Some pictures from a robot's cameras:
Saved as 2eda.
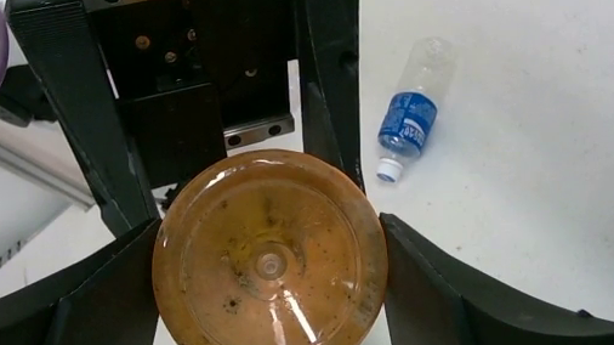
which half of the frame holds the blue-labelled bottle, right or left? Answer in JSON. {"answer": "right"}
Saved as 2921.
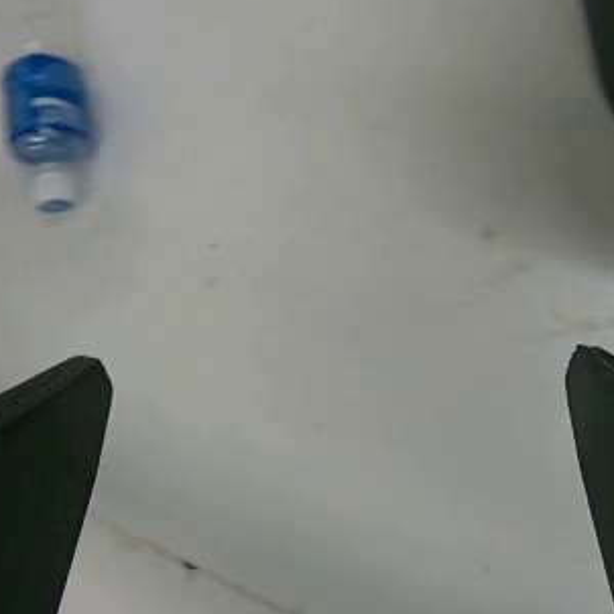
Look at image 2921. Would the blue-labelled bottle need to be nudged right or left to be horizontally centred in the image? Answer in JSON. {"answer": "right"}
